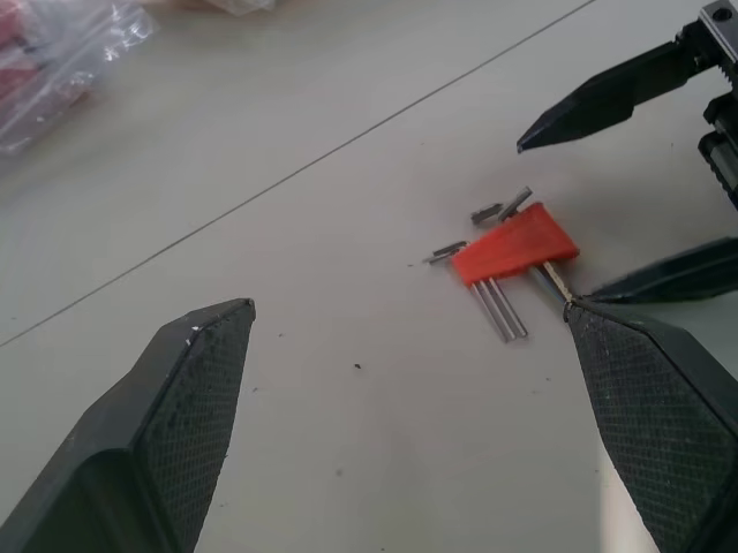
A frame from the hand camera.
What distance separates the holder located at <514, 244> from the camera? I need it in mm. Use a full sentence.
The range from the camera to the holder located at <514, 244> is 198 mm.
Where along the depth axis is pixel <57, 103>, counting from the camera? I need it in mm. Tell me briefly.
Pixel <57, 103> sits 304 mm from the camera.
Pixel <717, 475> is it farther from camera than pixel <120, 33>? Yes or no?
No
Estimate the distance from the camera to pixel <670, 366>. I need it in mm. Use a full sentence.
As far as I can tell, pixel <670, 366> is 68 mm from the camera.
Can you tell me whether pixel <213, 227> or pixel <10, 92> is closer to the camera? Use a full sentence.
Weighing pixel <213, 227> against pixel <10, 92> for camera distance, the nearer is pixel <213, 227>.
Tell me the distance from the viewpoint to pixel <648, 527>. I need it in mm. Tell me briefly.
The distance between the lens and pixel <648, 527> is 73 mm.
